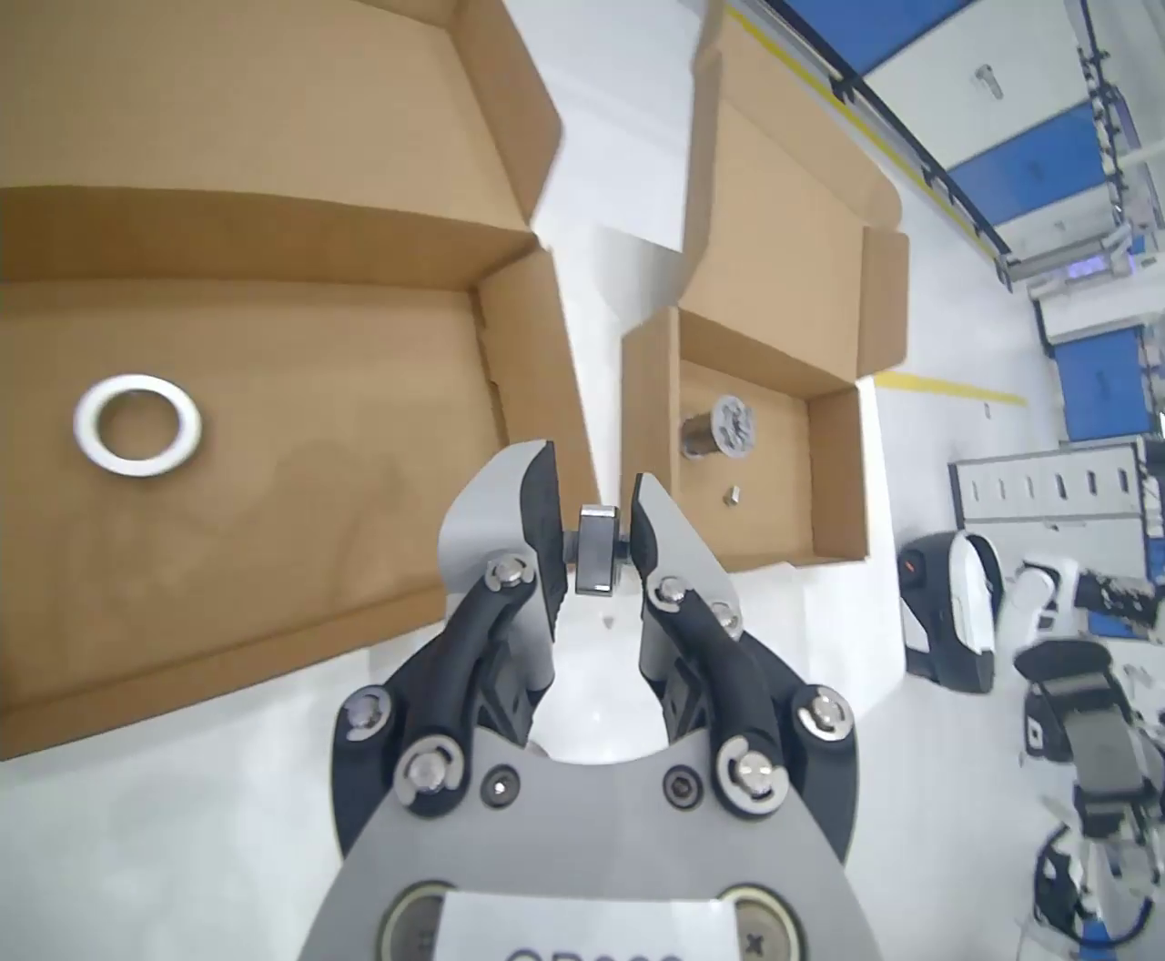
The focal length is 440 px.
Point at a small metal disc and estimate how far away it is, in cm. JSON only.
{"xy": [594, 554], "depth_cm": 12.6}
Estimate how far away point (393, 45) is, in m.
0.28
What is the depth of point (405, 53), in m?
0.28
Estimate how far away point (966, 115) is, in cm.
222.9
